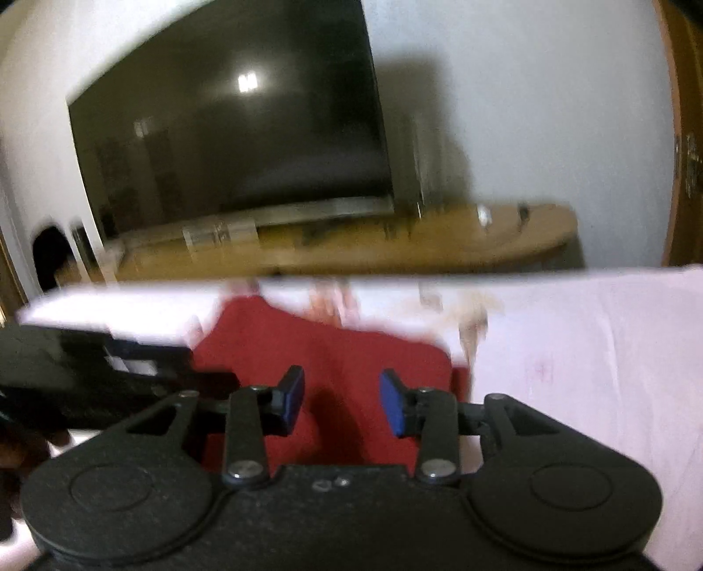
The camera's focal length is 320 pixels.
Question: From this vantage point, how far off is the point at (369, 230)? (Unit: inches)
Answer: Seen from the camera, the point at (369, 230) lies at a depth of 32.3 in.

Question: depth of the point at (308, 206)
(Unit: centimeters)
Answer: Along the camera's viewing axis, the point at (308, 206) is 83.2 cm out.

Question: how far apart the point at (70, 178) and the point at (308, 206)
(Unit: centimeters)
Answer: From the point at (70, 178) to the point at (308, 206) it is 162.3 cm.

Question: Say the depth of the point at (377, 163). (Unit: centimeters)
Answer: Seen from the camera, the point at (377, 163) lies at a depth of 72.9 cm.

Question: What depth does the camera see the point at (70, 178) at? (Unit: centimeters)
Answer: Looking through the camera, the point at (70, 178) is about 132.3 cm away.

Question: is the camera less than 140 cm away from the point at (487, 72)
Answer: yes

